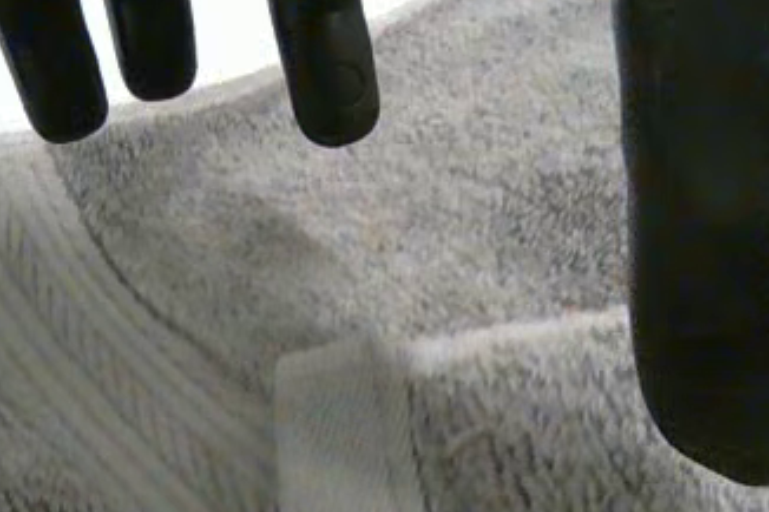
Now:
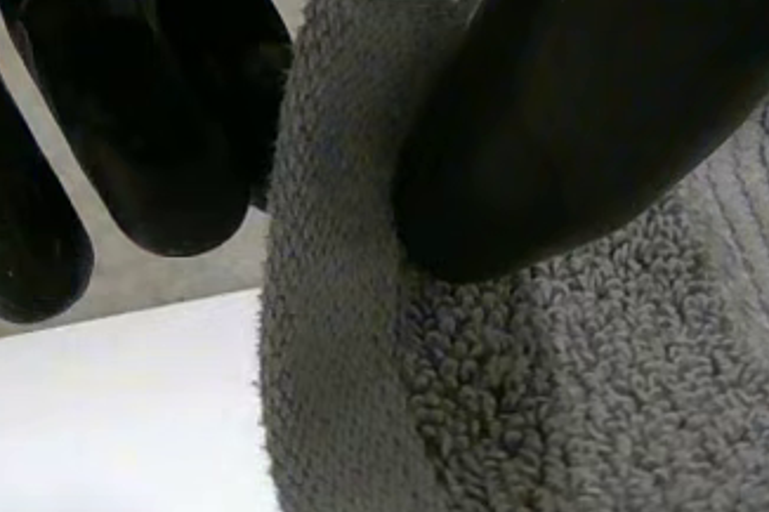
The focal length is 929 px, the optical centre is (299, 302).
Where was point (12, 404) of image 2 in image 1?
out of view
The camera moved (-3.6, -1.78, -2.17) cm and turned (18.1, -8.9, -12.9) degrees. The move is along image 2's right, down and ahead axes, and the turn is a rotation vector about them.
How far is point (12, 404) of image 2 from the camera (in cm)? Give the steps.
In image 1: out of view, so can't triangulate
Depth by eye: about 42.1 cm
